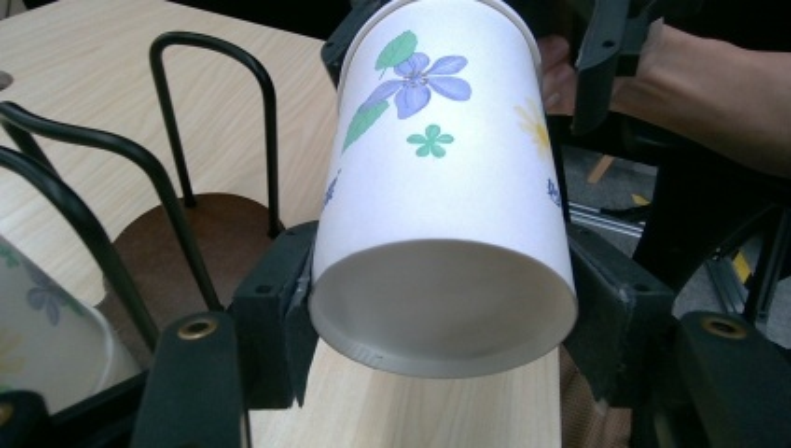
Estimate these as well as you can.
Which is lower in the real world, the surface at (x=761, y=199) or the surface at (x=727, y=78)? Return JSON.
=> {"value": "surface at (x=761, y=199)"}
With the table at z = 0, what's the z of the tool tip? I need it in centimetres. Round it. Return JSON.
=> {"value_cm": 14}
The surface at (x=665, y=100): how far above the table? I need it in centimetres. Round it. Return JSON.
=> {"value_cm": 12}
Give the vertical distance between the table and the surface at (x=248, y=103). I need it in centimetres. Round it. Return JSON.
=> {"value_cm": 0}
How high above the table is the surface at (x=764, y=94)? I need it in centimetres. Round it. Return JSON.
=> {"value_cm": 13}
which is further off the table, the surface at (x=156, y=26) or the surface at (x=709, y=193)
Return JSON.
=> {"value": "surface at (x=709, y=193)"}
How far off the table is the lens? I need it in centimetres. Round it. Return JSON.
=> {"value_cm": 22}
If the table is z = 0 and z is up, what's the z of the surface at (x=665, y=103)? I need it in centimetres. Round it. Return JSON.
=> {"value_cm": 12}
